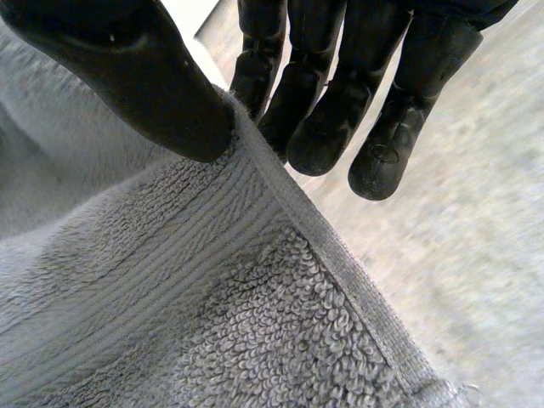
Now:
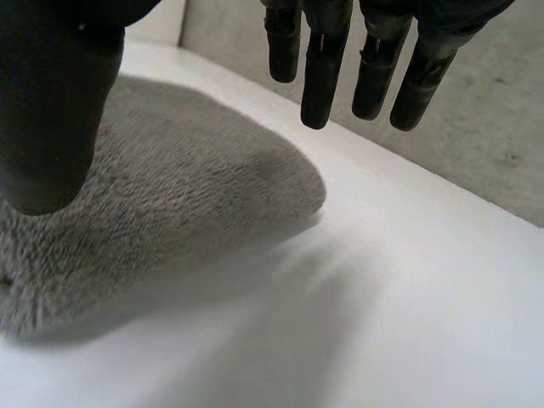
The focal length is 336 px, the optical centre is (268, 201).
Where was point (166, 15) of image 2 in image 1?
[201, 24]
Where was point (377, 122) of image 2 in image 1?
[323, 192]
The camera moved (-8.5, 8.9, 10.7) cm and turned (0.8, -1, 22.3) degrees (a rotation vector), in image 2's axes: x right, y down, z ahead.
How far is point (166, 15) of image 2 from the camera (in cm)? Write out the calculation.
Same point in image 1: (201, 24)
Lens distortion: small
With the camera's turn undone = (201, 24) rotated by (-0.8, 1, -22.3) degrees = (147, 68)
Disparity in y = 68 − 15 = 53 px
Pixels from centre = 68 − 201 = -133 px
Depth = (focal length × move down − pixels from centre × move ahead) / disparity = (336 × 8.9 − (-133) × 10.7) / 53 = (2990.4 − (-1423.1)) / 53 = 4413.5 / 53 = 83.3 cm
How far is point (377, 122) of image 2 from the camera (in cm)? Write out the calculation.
Same point in image 1: (323, 192)
Lens distortion: small
With the camera's turn undone = (323, 192) rotated by (-0.8, 1, -22.3) degrees = (322, 175)
Disparity in x = 322 − 377 = -55 px
Pixels from centre = 322 − 268 = 54 px
Depth = (focal length × move right − pixels from centre × move ahead) / disparity = (336 × (-8.5) − 54 × 10.7) / (-55) = (-2856 − 577.8) / (-55) = -3433.8 / (-55) = 62.4 cm
